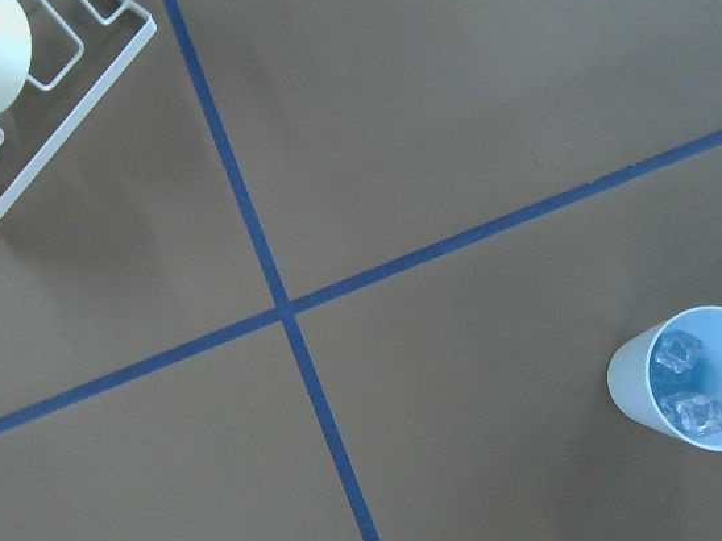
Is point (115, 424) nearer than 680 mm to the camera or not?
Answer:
yes
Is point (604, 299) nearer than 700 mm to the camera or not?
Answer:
yes
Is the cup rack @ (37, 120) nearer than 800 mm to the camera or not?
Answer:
yes
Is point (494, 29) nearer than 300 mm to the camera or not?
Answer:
no
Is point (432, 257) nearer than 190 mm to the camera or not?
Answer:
no
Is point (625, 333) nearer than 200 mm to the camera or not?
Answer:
no
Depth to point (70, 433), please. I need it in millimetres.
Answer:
Point (70, 433) sits about 413 mm away.
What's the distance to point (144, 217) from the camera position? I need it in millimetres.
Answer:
Depth: 439 mm.
